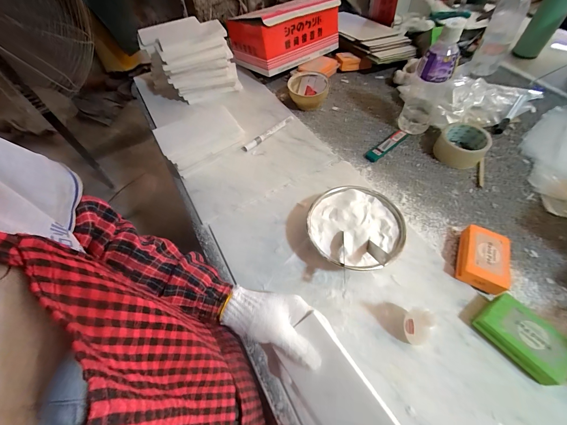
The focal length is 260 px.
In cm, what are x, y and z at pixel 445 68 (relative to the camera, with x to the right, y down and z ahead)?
(28.4, -25.4, 46.4)

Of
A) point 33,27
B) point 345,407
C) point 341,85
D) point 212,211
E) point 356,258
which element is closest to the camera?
point 345,407

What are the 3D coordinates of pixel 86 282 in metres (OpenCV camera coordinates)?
(-0.125, 0.045, 0.168)

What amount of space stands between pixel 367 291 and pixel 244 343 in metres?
0.197

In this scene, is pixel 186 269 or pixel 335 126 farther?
pixel 335 126

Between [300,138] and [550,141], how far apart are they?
519mm

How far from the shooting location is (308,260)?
430 mm

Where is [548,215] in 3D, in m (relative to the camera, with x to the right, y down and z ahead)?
(0.467, 0.006, 0.464)

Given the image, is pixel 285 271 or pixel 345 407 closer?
pixel 345 407

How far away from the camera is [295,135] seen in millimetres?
595

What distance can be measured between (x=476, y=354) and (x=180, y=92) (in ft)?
2.567

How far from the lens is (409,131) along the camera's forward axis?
1.909ft

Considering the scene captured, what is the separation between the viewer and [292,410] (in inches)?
12.91

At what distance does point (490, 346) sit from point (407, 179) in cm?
30.0

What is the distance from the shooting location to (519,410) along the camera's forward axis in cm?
31.1

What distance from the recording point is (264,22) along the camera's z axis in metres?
0.615

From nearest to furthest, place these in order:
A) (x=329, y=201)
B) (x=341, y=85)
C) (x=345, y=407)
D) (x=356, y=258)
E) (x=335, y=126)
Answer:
(x=345, y=407) < (x=356, y=258) < (x=329, y=201) < (x=335, y=126) < (x=341, y=85)

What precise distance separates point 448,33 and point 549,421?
0.552 meters

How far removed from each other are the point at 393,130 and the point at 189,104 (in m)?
0.521

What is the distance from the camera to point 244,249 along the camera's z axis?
450 mm

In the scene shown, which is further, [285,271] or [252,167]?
[252,167]

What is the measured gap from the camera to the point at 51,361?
5.74 inches

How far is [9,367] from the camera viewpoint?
0.428ft
